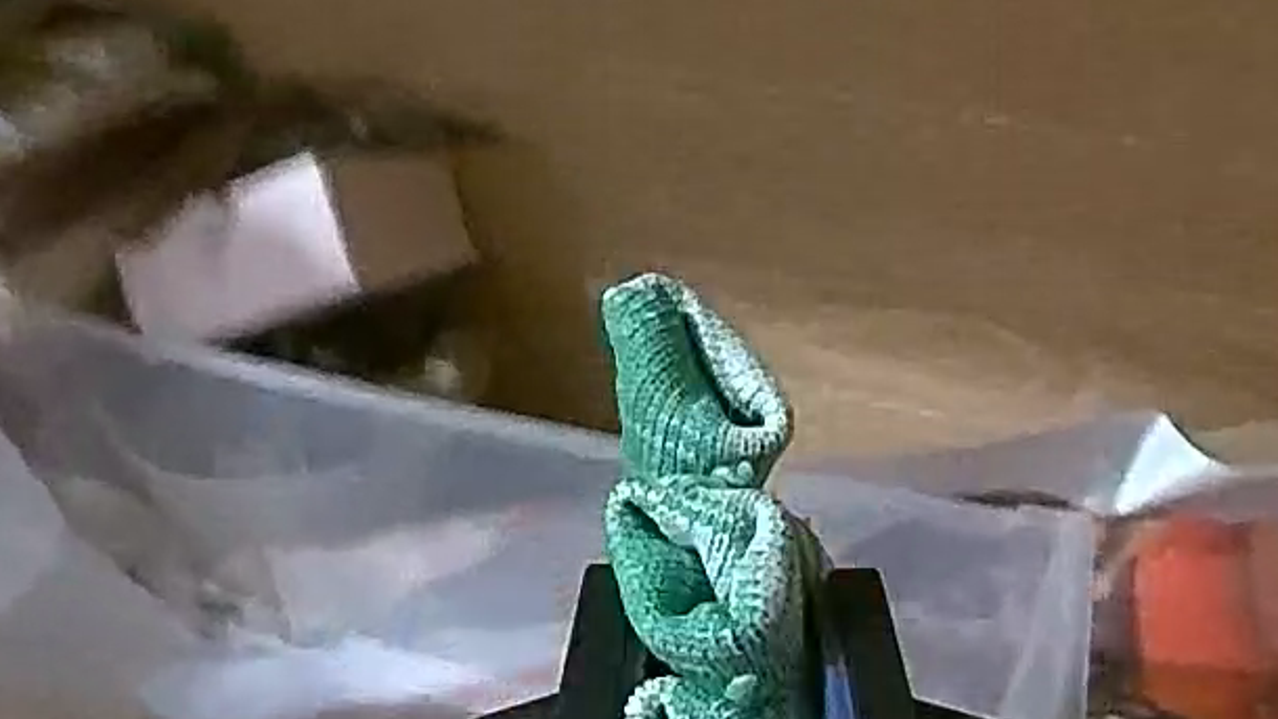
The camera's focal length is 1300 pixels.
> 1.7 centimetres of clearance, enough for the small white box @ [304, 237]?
nope
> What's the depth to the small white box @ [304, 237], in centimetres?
30.5 centimetres
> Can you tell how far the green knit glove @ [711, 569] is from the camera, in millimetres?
99 millimetres
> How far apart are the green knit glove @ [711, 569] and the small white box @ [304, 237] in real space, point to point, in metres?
0.232 metres
